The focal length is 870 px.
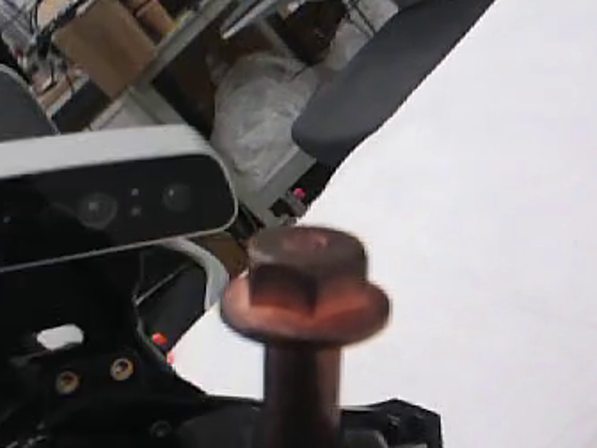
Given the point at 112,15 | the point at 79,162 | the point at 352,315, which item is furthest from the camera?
the point at 112,15

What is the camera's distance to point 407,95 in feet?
4.831

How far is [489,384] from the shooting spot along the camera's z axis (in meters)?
0.409

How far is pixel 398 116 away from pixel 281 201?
5.682ft

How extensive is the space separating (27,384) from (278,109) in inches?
90.36

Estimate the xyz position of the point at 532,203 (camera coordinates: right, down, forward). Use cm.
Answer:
(13.2, -1.1, 49.3)

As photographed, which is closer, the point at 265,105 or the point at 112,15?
the point at 112,15

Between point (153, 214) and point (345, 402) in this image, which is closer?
point (153, 214)

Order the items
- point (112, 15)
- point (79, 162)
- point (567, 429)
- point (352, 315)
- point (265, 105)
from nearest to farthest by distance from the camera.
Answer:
point (352, 315)
point (79, 162)
point (567, 429)
point (112, 15)
point (265, 105)

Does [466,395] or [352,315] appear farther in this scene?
[466,395]

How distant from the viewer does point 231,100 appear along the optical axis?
256.4 centimetres

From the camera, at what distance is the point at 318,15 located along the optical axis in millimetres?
2577

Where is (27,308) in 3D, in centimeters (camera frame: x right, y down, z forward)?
(-5.9, 1.9, 19.1)

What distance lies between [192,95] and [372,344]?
2193mm

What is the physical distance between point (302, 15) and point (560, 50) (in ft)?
6.744

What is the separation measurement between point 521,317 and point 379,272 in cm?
13.8

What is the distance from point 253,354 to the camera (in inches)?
23.11

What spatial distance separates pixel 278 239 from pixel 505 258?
38.7 centimetres

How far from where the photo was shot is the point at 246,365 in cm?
58.2

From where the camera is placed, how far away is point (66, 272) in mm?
193

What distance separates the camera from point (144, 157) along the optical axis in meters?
0.179

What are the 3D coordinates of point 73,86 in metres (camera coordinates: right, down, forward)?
(-0.666, -0.407, 2.607)

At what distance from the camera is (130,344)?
7.55 inches
